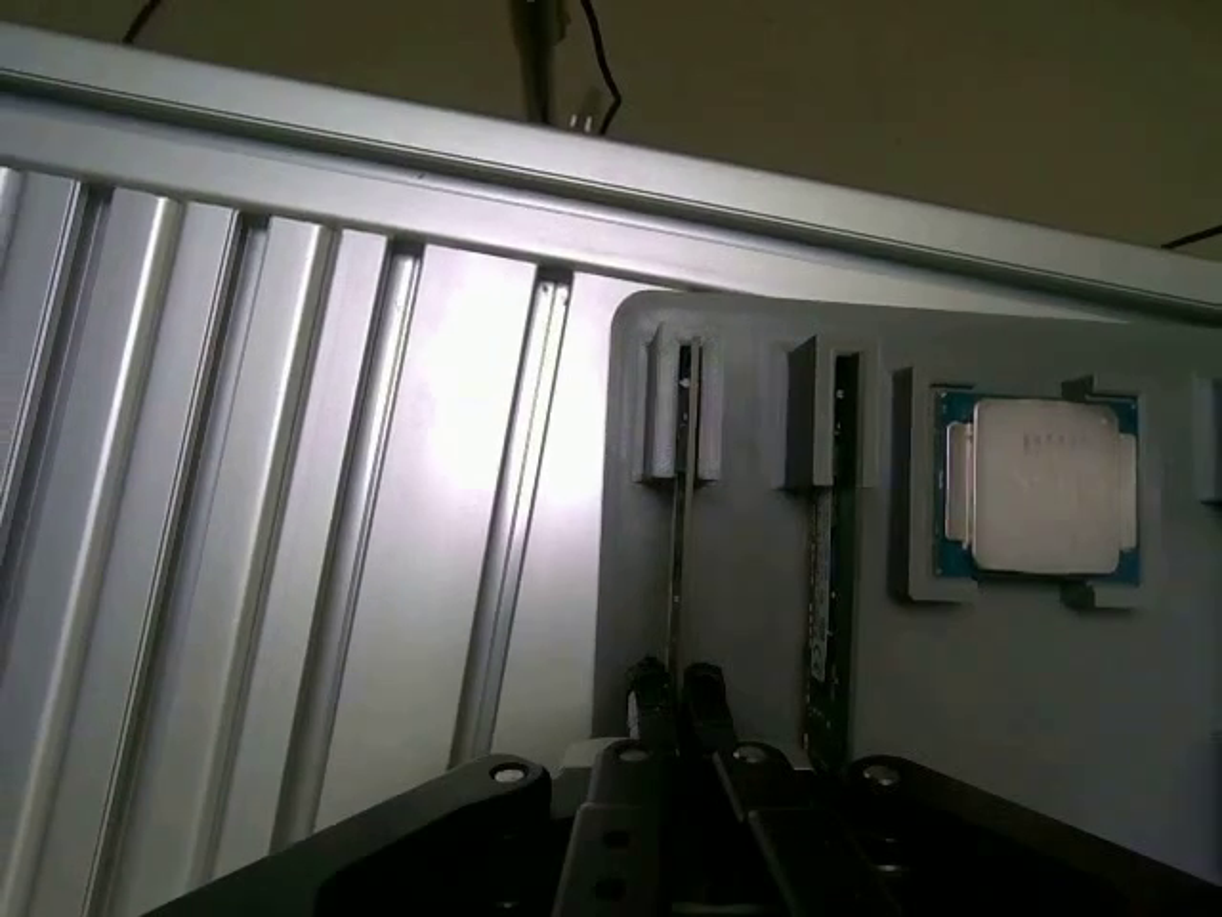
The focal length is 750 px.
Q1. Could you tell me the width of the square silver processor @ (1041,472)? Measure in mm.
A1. ~50 millimeters

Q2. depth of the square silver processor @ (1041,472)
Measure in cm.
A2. ~19 centimeters

